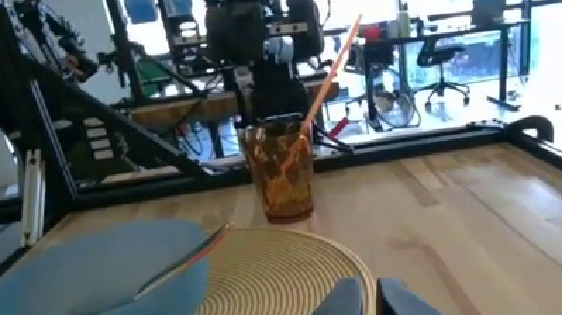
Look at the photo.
I need to know whether the amber cup is too wide for fingers that open to 10 centimeters. Is it? Format: JSON
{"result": false}

To bring the amber cup to the pale blue bowl @ x=83, y=277, is the motion to the right or to the left in the image? Format: JSON
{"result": "left"}

In this photo, which way must the pale blue bowl @ x=83, y=277 travel vertically to reach the amber cup: up or down? Format: JSON
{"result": "up"}

